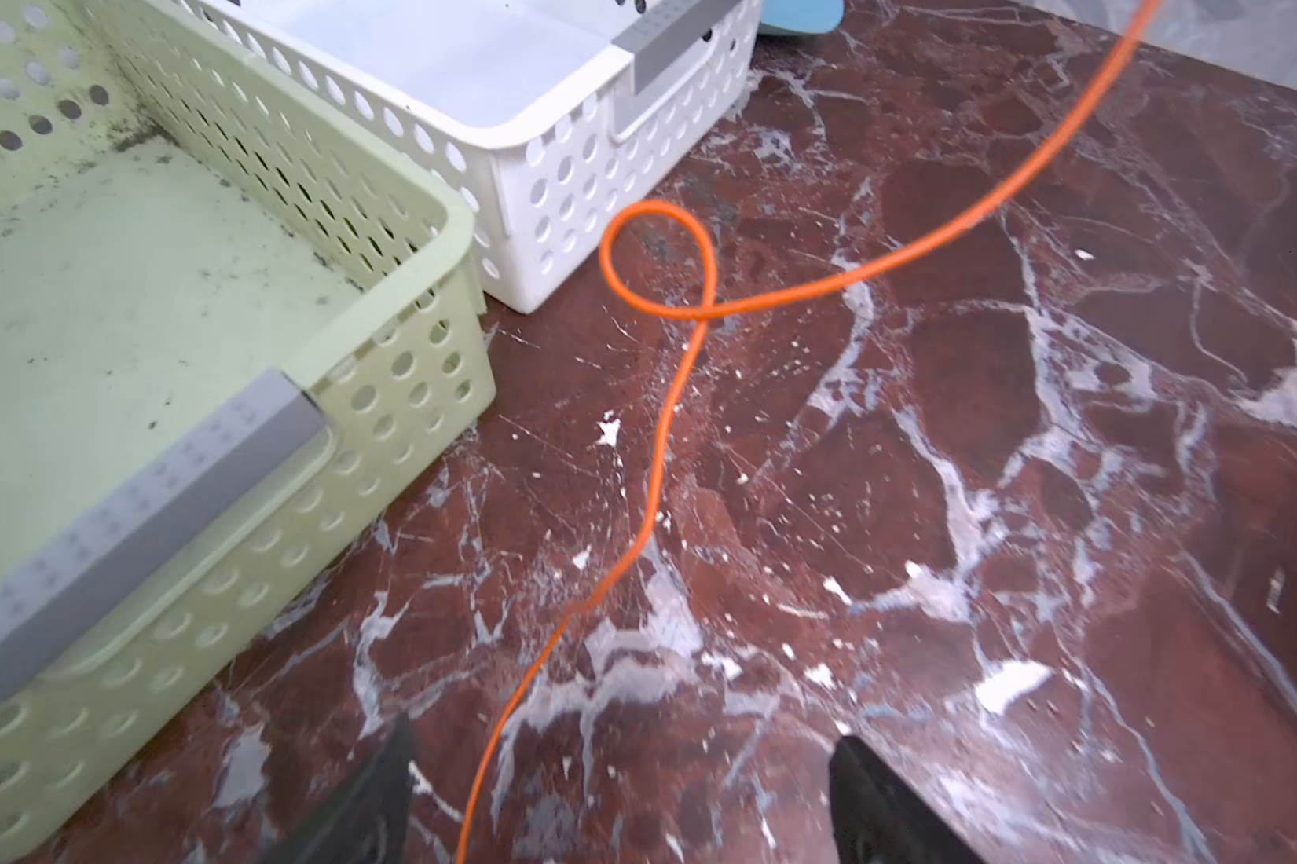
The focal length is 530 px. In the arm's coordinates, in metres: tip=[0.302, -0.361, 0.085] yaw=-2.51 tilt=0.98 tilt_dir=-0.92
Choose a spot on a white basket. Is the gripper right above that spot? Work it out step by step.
White basket: at (547, 100)
Going straight down, the gripper lands at: (620, 778)
Error right in the picture ≈ -0.020 m
Error up in the picture ≈ 0.172 m
Picture right, in the arm's axes = (cos(yaw), sin(yaw)) = (cos(-2.51), sin(-2.51)) = (-0.807, -0.590)
Picture up, in the arm's axes = (-sin(yaw), cos(yaw)) = (0.590, -0.807)
Move = error right × picture right + error up × picture up = -0.020 × (-0.807, -0.590) + 0.172 × (0.590, -0.807) = (0.118, -0.127) m
New position = tip + move = (0.302, -0.361) + (0.118, -0.127) = (0.420, -0.488) m
Distance to move = √(0.118² + (-0.127)²) = 0.173 m
Lined up (within 0.02 m)? 0.173 ≥ 0.02, so no
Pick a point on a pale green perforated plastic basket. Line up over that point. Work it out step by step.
Pale green perforated plastic basket: at (154, 407)
Going straight down, the gripper lands at: (620, 778)
Error right in the picture ≈ -0.187 m
Error up in the picture ≈ 0.123 m
Picture right, in the arm's axes = (cos(yaw), sin(yaw)) = (cos(-2.51), sin(-2.51)) = (-0.807, -0.590)
Picture up, in the arm's axes = (-sin(yaw), cos(yaw)) = (0.590, -0.807)
Move = error right × picture right + error up × picture up = -0.187 × (-0.807, -0.590) + 0.123 × (0.590, -0.807) = (0.223, 0.011) m
New position = tip + move = (0.302, -0.361) + (0.223, 0.011) = (0.525, -0.350) m
Distance to move = √(0.223² + 0.011²) = 0.223 m
Lined up before the move (within 0.02 m)? 0.223 ≥ 0.02, so no
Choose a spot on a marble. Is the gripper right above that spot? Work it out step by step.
Marble: at (1013, 548)
Going straight down, the gripper lands at: (620, 778)
Error right in the picture ≈ 0.143 m
Error up in the picture ≈ 0.067 m
Picture right, in the arm's axes = (cos(yaw), sin(yaw)) = (cos(-2.51), sin(-2.51)) = (-0.807, -0.590)
Picture up, in the arm's axes = (-sin(yaw), cos(yaw)) = (0.590, -0.807)
Move = error right × picture right + error up × picture up = 0.143 × (-0.807, -0.590) + 0.067 × (0.590, -0.807) = (-0.076, -0.138) m
New position = tip + move = (0.302, -0.361) + (-0.076, -0.138) = (0.226, -0.499) m
Distance to move = √((-0.076)² + (-0.138)²) = 0.158 m
Lined up (within 0.02 m)? 0.158 ≥ 0.02, so no
